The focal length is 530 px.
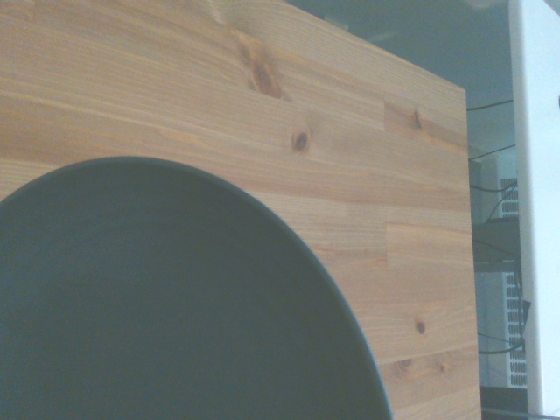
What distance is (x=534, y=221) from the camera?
76.6 cm

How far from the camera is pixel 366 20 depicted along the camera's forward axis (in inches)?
38.71

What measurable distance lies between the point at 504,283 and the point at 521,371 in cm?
37.3

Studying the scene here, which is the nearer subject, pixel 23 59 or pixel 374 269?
pixel 23 59

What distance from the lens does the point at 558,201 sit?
840 millimetres

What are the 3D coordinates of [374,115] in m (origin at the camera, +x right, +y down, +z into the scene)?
(0.098, -0.102, 0.535)

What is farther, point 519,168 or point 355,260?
point 519,168

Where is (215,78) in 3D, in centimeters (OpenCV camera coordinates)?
(-4.6, -10.3, 39.4)

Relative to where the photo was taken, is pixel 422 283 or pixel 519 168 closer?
pixel 422 283

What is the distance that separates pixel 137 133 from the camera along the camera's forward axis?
1.130 ft

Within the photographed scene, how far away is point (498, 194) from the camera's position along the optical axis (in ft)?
6.996

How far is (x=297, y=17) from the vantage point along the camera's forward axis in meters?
0.464

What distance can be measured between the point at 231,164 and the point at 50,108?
0.134 m

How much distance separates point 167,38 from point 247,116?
0.083m

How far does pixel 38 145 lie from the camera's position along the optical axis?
0.985 ft

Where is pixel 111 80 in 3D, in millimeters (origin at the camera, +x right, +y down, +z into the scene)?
(-104, -85, 335)

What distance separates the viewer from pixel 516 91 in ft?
2.628

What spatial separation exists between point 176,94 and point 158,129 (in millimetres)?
30

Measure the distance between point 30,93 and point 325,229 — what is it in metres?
0.259

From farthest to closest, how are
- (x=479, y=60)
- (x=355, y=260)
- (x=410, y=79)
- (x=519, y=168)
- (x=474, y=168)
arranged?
(x=474, y=168), (x=479, y=60), (x=519, y=168), (x=410, y=79), (x=355, y=260)

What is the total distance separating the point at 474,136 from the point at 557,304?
1.107m

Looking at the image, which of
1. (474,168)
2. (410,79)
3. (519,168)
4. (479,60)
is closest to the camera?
(410,79)

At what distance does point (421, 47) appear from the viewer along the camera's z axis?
1105mm
